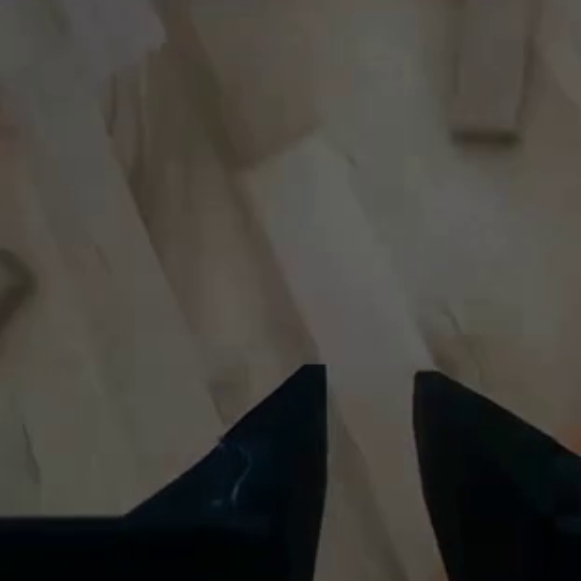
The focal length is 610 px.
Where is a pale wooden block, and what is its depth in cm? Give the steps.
Pixel: (348, 297)
Edges: (333, 394), (428, 355)
Size in the image = √((428 − 333)² + (394 − 355)²) = 103 px
True size ≈ 4.2 cm
Distance = focal length × true size / size in the image = 610 × 4.2 / 103 = 24.9 cm
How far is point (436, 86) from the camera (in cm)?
25.2
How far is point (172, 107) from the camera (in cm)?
28.3
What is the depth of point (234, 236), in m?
0.267
